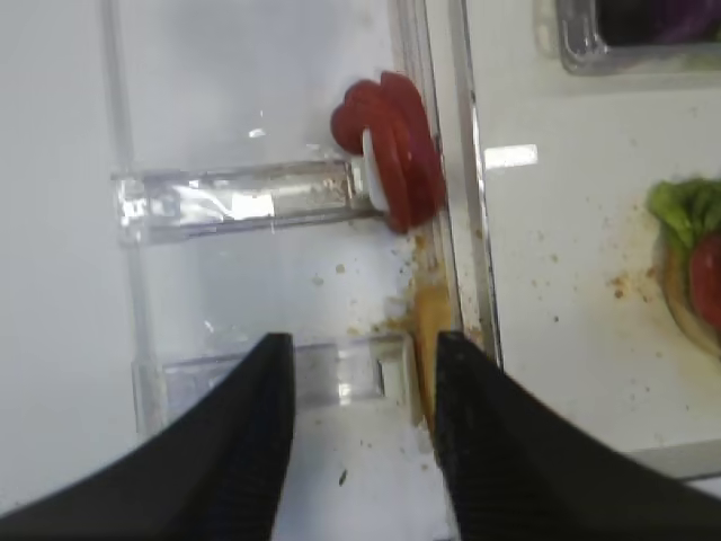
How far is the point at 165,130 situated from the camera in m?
0.315

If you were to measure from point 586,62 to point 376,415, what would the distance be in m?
0.242

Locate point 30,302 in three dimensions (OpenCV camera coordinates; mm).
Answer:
(-183, 32, 308)

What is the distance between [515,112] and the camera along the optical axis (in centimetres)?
32.8

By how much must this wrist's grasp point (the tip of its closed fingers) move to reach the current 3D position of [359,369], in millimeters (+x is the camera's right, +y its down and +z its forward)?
(-2, 44, 199)

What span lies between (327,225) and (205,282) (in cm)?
7.6

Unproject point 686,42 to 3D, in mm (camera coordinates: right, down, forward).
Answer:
(187, -117, 320)

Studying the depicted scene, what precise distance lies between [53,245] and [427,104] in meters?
0.226

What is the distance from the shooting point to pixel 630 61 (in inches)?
13.12

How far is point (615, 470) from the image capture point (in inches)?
2.65

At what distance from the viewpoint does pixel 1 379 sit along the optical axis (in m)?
0.306

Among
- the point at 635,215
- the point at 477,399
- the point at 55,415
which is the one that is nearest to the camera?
the point at 477,399

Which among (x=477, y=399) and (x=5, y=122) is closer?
(x=477, y=399)

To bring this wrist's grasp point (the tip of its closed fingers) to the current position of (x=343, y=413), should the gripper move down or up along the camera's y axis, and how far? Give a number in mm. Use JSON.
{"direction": "down", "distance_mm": 69}

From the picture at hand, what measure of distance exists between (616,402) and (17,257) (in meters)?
0.352

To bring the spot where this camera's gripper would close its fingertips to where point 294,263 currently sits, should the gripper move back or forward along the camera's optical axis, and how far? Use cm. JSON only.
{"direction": "forward", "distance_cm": 19.8}

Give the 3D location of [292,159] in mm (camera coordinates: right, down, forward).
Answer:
(-40, -50, 320)

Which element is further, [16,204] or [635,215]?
[635,215]

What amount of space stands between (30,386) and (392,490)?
0.690 feet

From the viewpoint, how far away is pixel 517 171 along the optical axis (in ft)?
1.074

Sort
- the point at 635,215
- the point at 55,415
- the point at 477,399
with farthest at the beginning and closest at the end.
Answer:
1. the point at 635,215
2. the point at 55,415
3. the point at 477,399

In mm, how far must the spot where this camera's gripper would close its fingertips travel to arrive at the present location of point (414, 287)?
205

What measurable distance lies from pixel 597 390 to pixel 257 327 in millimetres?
202

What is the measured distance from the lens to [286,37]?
322mm

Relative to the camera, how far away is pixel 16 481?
1.000 feet

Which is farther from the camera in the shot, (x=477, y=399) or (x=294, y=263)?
(x=294, y=263)

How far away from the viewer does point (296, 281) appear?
12.54 inches
